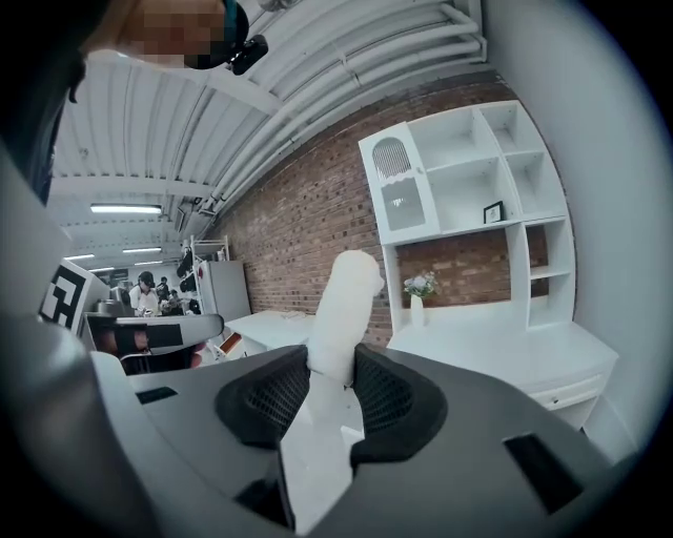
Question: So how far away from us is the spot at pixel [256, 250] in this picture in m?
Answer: 2.04 m

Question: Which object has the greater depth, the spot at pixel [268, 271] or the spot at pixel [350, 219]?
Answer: The spot at pixel [268, 271]

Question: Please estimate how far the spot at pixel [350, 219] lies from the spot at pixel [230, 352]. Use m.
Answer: 1.65 m

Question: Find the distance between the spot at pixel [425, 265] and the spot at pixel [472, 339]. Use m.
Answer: 0.54 m

